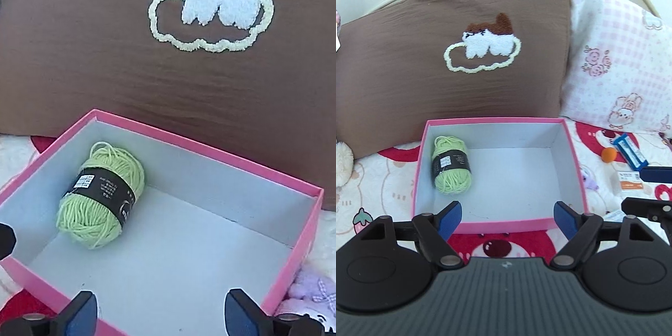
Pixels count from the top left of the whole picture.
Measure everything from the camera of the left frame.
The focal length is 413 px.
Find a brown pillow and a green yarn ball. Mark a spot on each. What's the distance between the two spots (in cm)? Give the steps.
Brown pillow: at (191, 18), depth ≈ 41.0 cm
Green yarn ball: at (102, 197), depth ≈ 44.5 cm
Offset in the image plane ≈ 21.5 cm
Depth offset = 44.5 - 41.0 = 3.5 cm
Total distance = sqrt(offset in the image plane^2 + depth offset^2) = sqrt(21.5^2 + 3.5^2) = 21.8 cm
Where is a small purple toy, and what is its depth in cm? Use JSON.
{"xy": [315, 295], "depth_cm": 36.2}
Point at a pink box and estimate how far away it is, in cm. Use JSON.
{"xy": [295, 250], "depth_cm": 32.1}
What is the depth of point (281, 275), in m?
0.305
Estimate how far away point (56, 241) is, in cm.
49.7
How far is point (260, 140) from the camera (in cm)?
43.1
